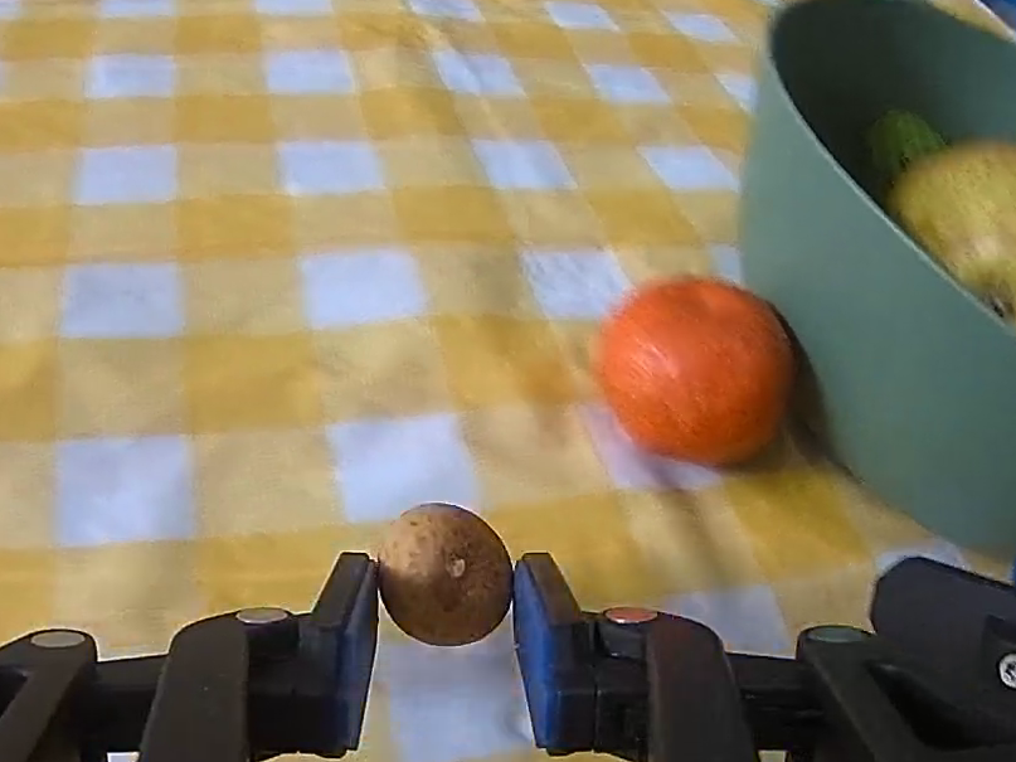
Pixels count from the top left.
[request] To put a marker next to the loose orange at column 693, row 370 on the side farthest from the small longan-like fruit at column 447, row 574, should it go on the right or left of the loose orange at column 693, row 370 in the photo? Answer in JSON.
[reply] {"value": "right"}
[request] If the pear drifted to the right in the image, would it gain clearance from the loose orange at column 693, row 370? Answer in JSON.
[reply] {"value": "yes"}
[request] A bar sliding in from the right side of the image would reach which one last, the pear or the small longan-like fruit at column 447, row 574? Answer in JSON.
[reply] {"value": "the small longan-like fruit"}
[request] If you stood beside the camera facing the same way as the lens, which side is the green bowl at column 931, row 421 on, left or right? Answer in JSON.
[reply] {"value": "right"}
